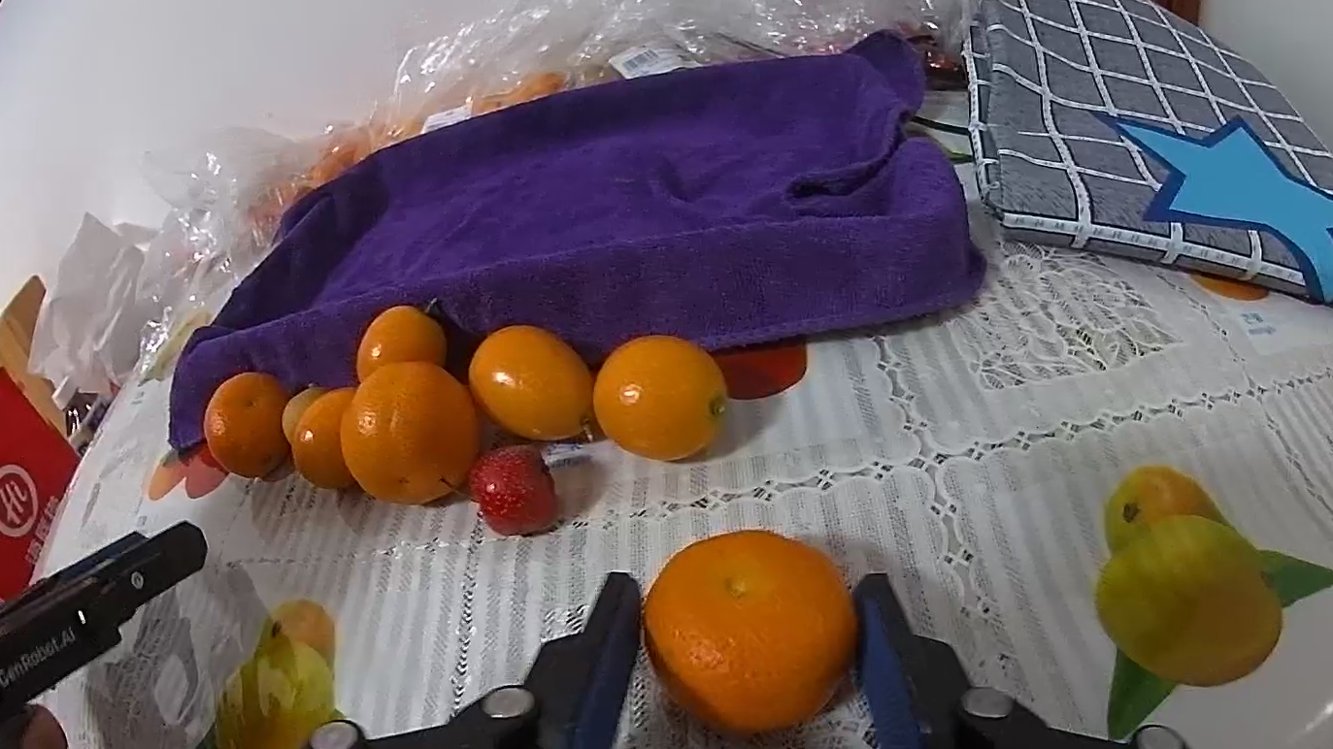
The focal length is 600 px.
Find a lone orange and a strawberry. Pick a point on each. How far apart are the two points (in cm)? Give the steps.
Lone orange: pixel (750, 632), depth ≈ 9.9 cm
Strawberry: pixel (515, 491), depth ≈ 14.1 cm
Gap across the image ≈ 6.1 cm
Depth gap = 14.1 − 9.9 = 4.2 cm
Distance = √(gap across the image² + depth gap²) = √(6.1² + 4.2²) = 7.4 cm
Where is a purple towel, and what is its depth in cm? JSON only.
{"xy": [629, 205], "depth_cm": 25.3}
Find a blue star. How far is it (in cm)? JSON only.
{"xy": [1171, 145], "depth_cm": 21.6}
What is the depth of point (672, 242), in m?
0.165
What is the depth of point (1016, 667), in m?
0.111
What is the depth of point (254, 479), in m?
0.184
